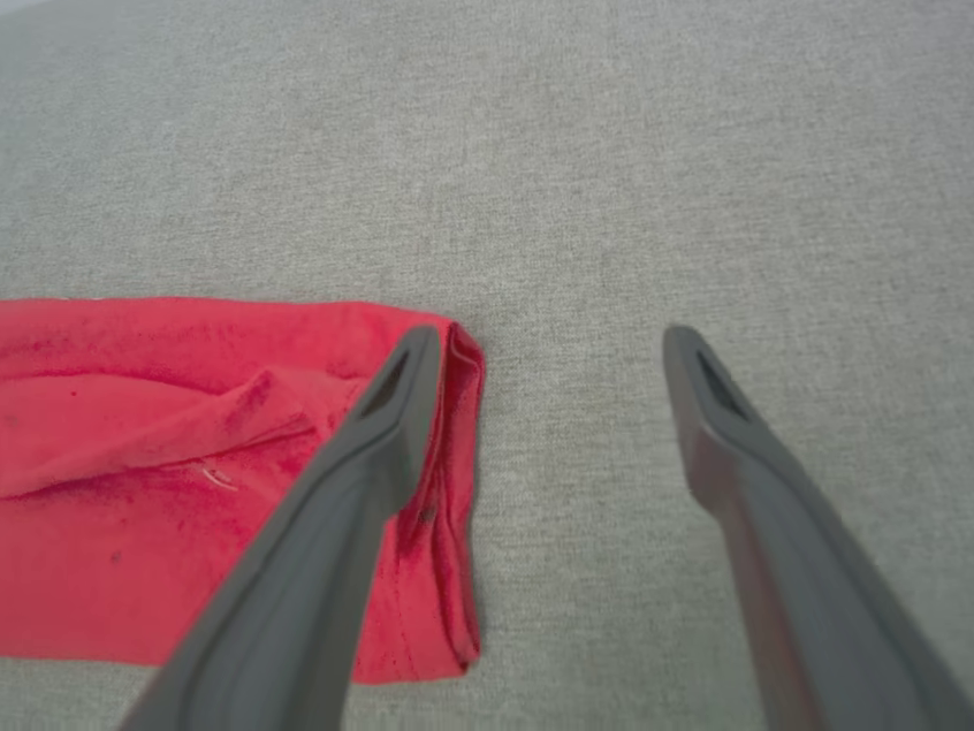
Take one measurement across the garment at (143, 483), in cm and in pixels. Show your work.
True span ≈ 13.0 cm
Edge pixels: (141, 662), (147, 299)
Span in the image = sqrt((147 - 141)^2 + (662 - 299)^2) = 363 px
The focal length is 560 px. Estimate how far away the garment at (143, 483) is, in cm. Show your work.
Depth = focal length * true span / span in the image = 560 * 13.0 / 363 = 20.1 cm
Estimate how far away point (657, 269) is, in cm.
19.8
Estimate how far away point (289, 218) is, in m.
0.23
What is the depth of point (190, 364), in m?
0.21
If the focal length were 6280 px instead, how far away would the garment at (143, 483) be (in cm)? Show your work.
Depth = focal length * true span / span in the image = 6280 * 13.0 / 363 = 224.9 cm
